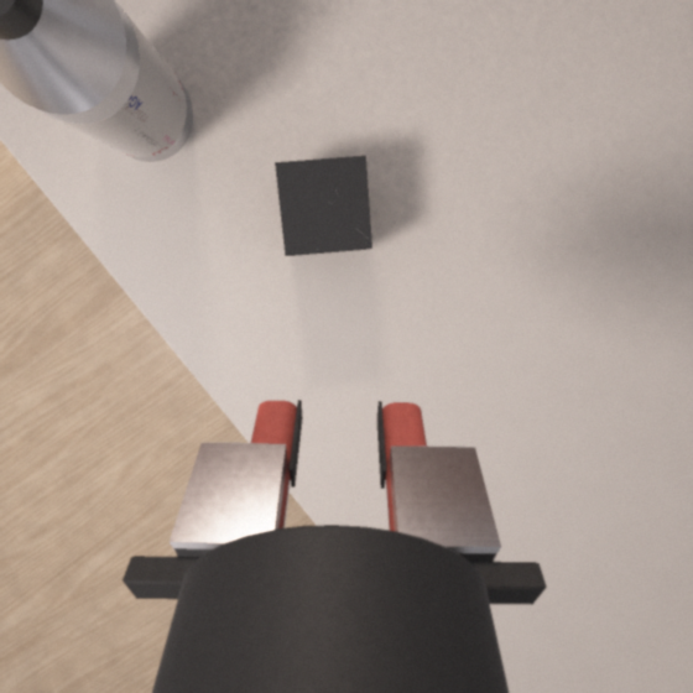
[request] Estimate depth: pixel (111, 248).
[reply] 30.7 cm
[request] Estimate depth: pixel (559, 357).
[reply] 34.1 cm
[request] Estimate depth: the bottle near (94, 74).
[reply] 18.8 cm
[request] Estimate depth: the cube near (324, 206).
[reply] 25.7 cm
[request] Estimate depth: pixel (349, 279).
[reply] 32.0 cm
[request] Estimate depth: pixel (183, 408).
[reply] 108.7 cm
